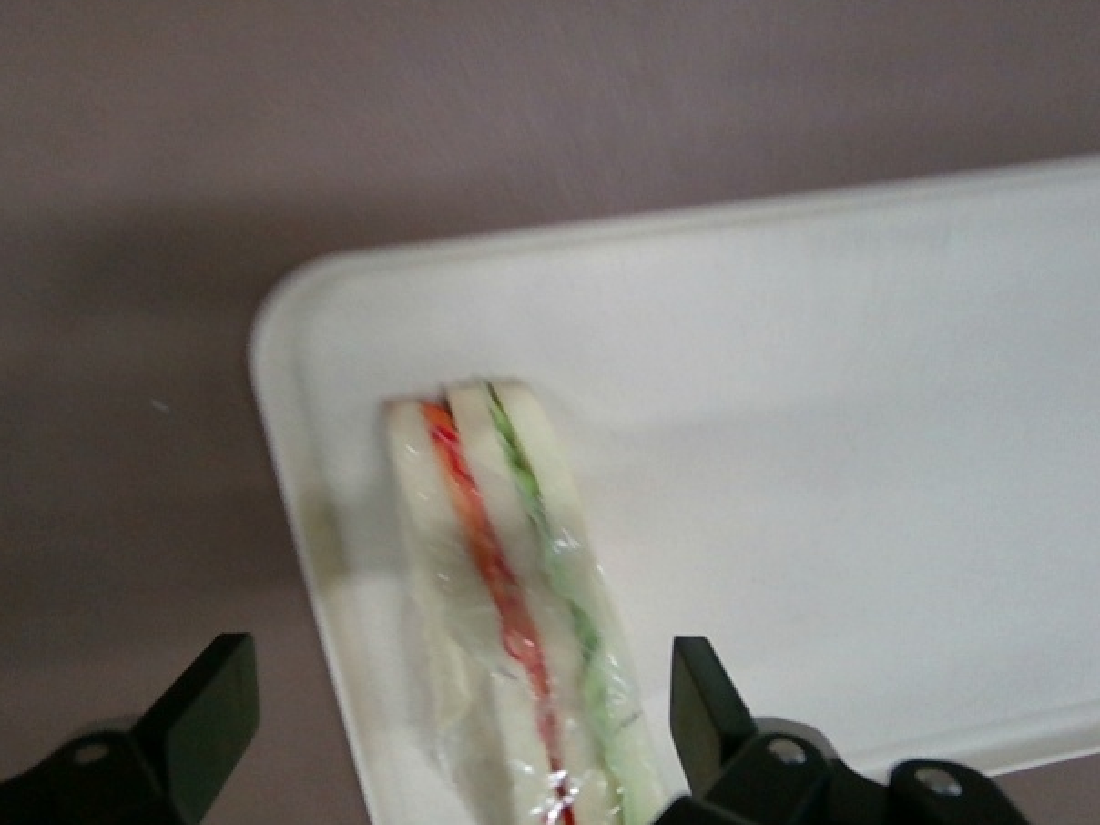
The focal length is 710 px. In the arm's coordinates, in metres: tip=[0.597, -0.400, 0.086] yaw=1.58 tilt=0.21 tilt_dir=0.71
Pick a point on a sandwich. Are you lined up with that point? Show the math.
Sandwich: at (509, 603)
Where the gripper would land: (457, 550)
Gap right in the image ≈ 0.013 m
Gap up in the image ≈ -0.011 m
Image right, in the arm's axes = (cos(yaw), sin(yaw)) = (cos(1.58), sin(1.58)) = (-0.009, 1.000)
Image up, in the arm's axes = (-sin(yaw), cos(yaw)) = (-1.000, -0.009)
Move = gap right × image right + gap up × image up = 0.013 × (-0.009, 1.000) + (-0.011) × (-1.000, -0.009) = (0.011, 0.013) m
Target = tip + move = (0.597, -0.400) + (0.011, 0.013) = (0.608, -0.387) m
Length of the move = √(0.011² + 0.013²) = 0.017 m
Lined up (within 0.02 m)? 0.017 < 0.02, so yes
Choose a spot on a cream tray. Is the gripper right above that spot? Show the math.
Cream tray: at (845, 428)
Where the gripper would land: (457, 550)
Gap right in the image ≈ 0.145 m
Gap up in the image ≈ 0.014 m
Image right, in the arm's axes = (cos(yaw), sin(yaw)) = (cos(1.58), sin(1.58)) = (-0.009, 1.000)
Image up, in the arm's axes = (-sin(yaw), cos(yaw)) = (-1.000, -0.009)
Move = gap right × image right + gap up × image up = 0.145 × (-0.009, 1.000) + 0.014 × (-1.000, -0.009) = (-0.015, 0.145) m
Target = tip + move = (0.597, -0.400) + (-0.015, 0.145) = (0.582, -0.255) m
Length of the move = √((-0.015)² + 0.145²) = 0.146 m
Lined up (within 0.02 m)? 0.146 ≥ 0.02, so no
